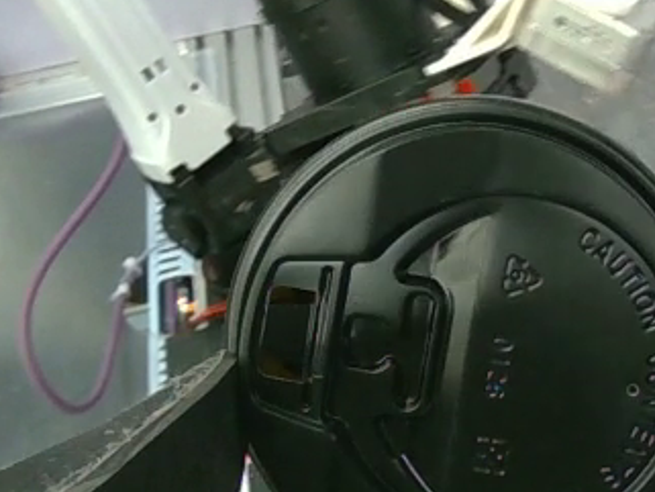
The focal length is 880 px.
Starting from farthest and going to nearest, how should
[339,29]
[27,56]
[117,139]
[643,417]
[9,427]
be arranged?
[27,56] > [117,139] > [9,427] > [339,29] > [643,417]

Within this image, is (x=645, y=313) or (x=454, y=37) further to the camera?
(x=454, y=37)

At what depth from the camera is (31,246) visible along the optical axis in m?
0.804

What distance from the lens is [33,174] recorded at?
86.0 cm

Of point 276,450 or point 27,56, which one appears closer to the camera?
point 276,450

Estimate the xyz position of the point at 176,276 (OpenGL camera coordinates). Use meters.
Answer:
(-0.118, -0.026, -0.750)

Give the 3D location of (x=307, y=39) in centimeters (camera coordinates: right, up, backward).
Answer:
(-0.6, 7.4, -32.5)

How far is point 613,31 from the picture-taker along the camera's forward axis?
0.274 meters

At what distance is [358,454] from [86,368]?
596mm

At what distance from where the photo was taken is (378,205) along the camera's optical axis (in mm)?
147

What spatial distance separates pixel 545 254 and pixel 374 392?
36 mm

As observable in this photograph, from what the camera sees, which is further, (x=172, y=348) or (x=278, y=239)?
(x=172, y=348)

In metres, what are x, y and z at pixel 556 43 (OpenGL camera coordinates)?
(0.075, 0.067, -0.284)

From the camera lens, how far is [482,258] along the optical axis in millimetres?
144

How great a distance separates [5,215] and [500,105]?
2.473ft

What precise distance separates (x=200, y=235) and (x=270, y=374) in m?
0.494

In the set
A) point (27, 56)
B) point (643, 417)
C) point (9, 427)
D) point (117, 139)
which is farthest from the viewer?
point (27, 56)

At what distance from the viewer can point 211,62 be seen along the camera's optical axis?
91.5 centimetres

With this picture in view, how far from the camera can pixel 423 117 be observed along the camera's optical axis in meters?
0.147

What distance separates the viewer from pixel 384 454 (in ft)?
0.478

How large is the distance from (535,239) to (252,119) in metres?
0.724

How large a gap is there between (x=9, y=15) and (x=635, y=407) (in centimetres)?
87.2

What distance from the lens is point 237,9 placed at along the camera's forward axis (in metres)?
0.924
